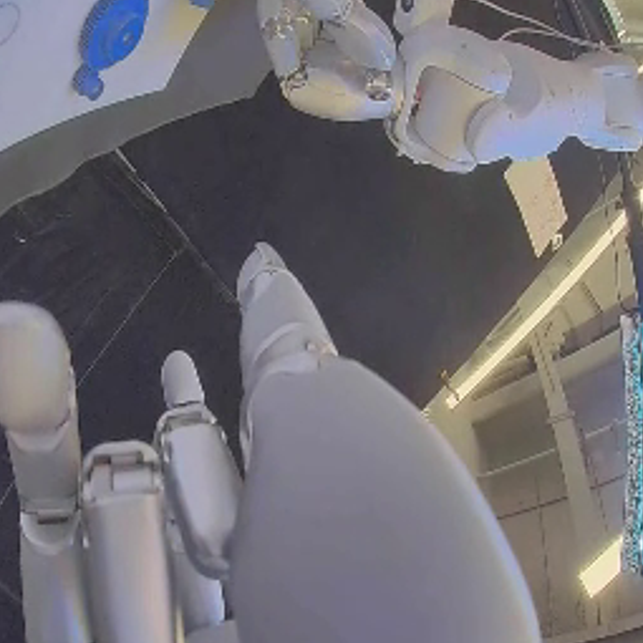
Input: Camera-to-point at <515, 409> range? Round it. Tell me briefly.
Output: Maybe 2.65 metres.
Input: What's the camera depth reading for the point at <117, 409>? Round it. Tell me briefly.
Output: That's 0.69 metres.
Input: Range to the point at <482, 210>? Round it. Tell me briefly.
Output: Looks like 1.15 metres.
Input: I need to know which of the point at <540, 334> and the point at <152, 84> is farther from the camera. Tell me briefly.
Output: The point at <540, 334> is more distant.
